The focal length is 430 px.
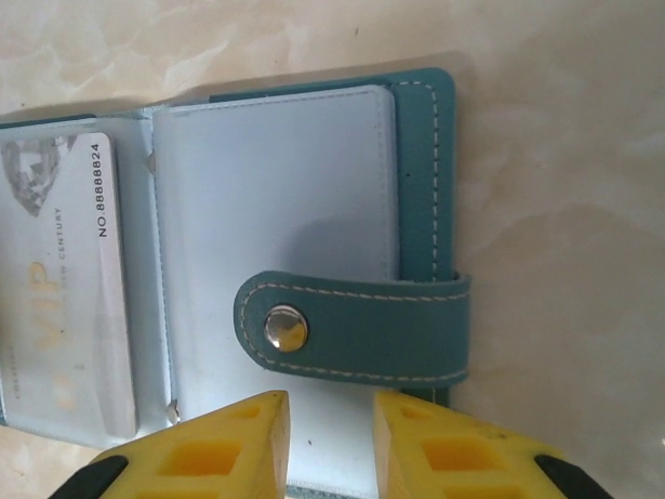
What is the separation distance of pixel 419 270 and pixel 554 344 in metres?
0.032

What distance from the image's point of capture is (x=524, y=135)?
86mm

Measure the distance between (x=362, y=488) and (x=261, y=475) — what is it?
5.1 centimetres

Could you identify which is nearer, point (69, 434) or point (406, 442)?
point (406, 442)

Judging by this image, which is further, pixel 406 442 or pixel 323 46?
pixel 323 46

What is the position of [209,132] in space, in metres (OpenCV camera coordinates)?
(-0.029, -0.028, 0.100)

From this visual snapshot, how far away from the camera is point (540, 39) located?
3.28 inches

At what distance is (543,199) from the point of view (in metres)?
0.087

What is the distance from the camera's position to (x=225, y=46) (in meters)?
0.108

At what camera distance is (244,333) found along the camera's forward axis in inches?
3.65

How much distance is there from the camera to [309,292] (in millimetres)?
86

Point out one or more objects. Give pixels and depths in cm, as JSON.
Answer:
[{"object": "snap strap", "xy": [356, 327], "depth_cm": 8.5}]

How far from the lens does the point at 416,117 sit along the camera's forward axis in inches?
3.43

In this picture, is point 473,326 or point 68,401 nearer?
point 473,326

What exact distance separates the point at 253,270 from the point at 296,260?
1.2cm

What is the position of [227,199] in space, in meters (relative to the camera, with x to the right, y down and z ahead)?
(-0.025, -0.012, 0.101)

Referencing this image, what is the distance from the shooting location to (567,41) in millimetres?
82

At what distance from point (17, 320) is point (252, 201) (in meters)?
0.094
